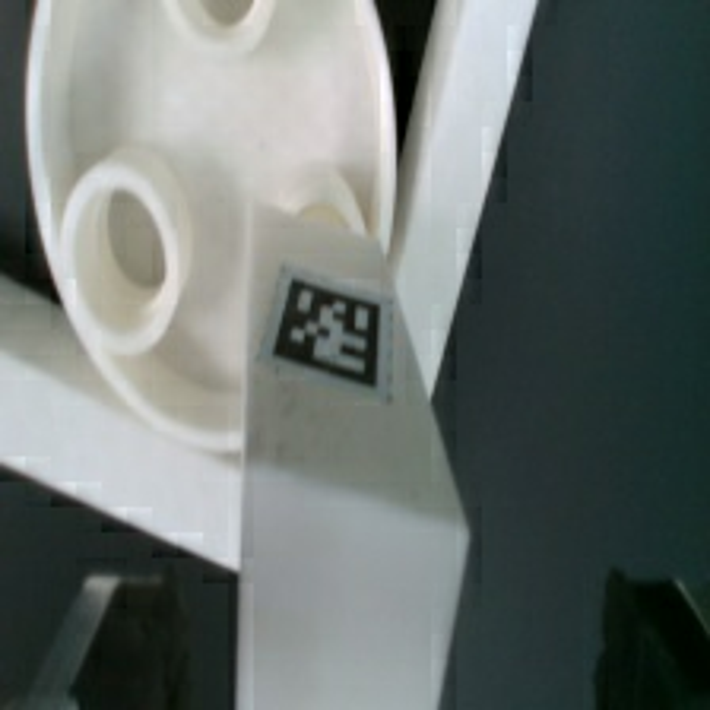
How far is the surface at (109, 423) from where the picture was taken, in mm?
Seen from the camera, the surface at (109, 423) lies at a depth of 155 millimeters.
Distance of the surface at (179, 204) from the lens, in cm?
In camera coordinates, the surface at (179, 204) has a depth of 15.6 centimeters.
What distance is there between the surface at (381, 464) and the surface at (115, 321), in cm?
The Euclidean distance from the surface at (381, 464) to the surface at (115, 321) measures 10.6 centimeters.
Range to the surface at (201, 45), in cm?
The range from the camera to the surface at (201, 45) is 13.9 centimeters.
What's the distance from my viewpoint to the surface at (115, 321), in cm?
The distance between the lens and the surface at (115, 321) is 15.4 centimeters.
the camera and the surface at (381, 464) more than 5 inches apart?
No
